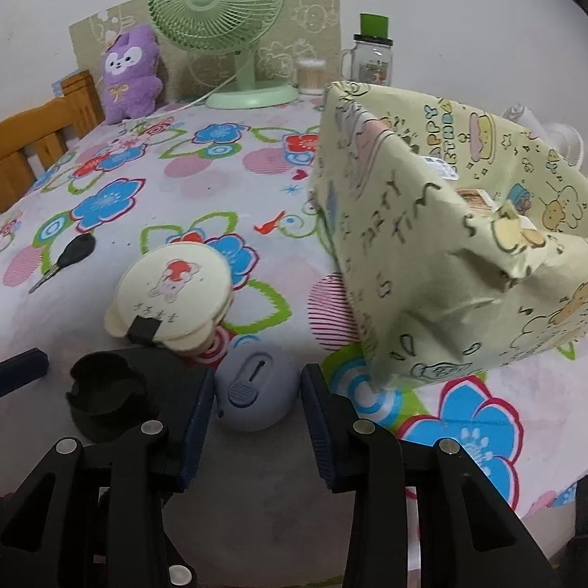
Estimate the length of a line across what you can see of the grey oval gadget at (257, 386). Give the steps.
Real size ≈ 3.8 cm
Opposite edges: (257, 342), (257, 430)
Size in pixels = 430 − 342 = 88 px
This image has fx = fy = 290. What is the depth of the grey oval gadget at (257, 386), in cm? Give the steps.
Depth = focal length × real size / size in pixels = 290 × 3.8 / 88 = 12.5 cm
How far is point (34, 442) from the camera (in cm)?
11.4
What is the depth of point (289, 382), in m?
0.12
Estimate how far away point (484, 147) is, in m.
0.15
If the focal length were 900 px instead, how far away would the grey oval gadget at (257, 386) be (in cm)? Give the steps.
Depth = focal length × real size / size in pixels = 900 × 3.8 / 88 = 38.9 cm
